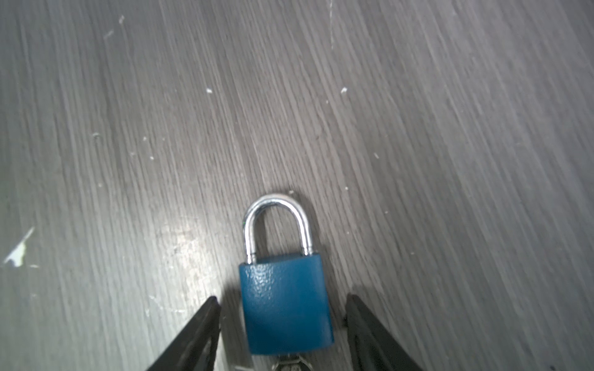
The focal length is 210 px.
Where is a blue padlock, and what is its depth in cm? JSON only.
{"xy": [286, 308], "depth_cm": 8.8}
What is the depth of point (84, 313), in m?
0.103
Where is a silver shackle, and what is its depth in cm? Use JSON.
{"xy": [276, 221], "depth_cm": 10.4}
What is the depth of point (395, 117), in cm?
10.8
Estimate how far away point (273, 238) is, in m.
0.104
